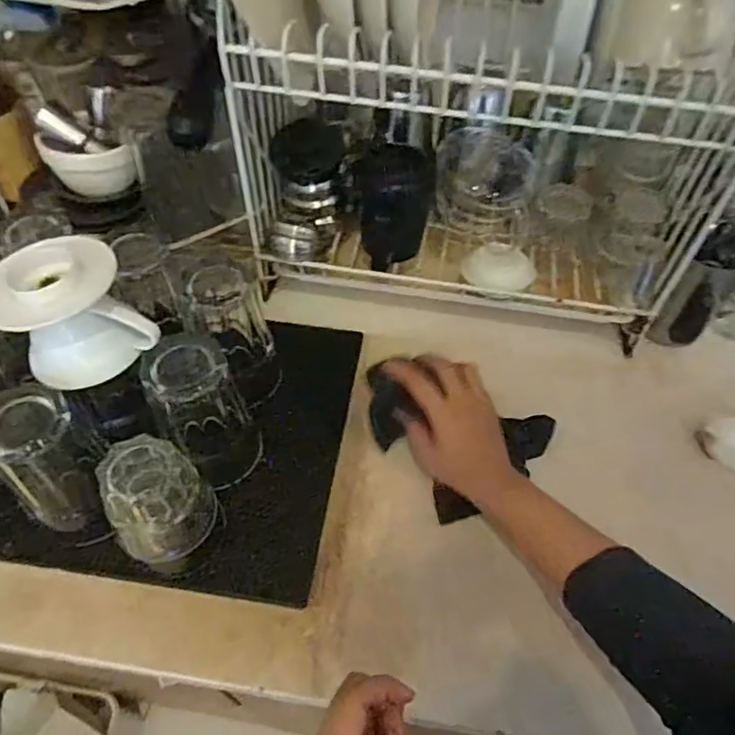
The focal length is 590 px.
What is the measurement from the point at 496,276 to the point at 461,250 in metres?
0.061

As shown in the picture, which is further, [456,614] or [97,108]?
[97,108]

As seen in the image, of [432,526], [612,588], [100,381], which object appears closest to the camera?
[612,588]

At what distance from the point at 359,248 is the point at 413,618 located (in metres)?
0.388

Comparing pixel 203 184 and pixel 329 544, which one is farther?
pixel 203 184

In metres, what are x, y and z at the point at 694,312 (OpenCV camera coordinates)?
(0.322, -0.053, 0.567)

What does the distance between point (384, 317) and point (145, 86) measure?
13.18 inches

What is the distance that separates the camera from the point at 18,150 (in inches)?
27.28

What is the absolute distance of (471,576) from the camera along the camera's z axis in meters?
0.498

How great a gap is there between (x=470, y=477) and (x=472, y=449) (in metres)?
0.024

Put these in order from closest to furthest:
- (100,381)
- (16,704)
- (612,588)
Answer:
(612,588) → (100,381) → (16,704)

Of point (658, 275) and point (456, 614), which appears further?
point (658, 275)

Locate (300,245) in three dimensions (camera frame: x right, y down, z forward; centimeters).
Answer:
(-6.9, -12.6, 61.7)

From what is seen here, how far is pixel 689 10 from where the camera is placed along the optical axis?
1.429 ft

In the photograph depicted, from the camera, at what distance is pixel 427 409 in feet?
1.671

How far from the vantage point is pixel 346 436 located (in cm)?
56.5

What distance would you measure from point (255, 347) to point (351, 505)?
0.173 metres

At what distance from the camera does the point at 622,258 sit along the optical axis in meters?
0.612

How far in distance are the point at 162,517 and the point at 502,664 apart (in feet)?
0.945

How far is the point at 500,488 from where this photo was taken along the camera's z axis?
1.590 ft

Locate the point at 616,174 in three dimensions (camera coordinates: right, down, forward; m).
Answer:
(0.264, -0.204, 0.616)

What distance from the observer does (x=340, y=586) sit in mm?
487

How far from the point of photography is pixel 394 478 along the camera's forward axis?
1.792 feet
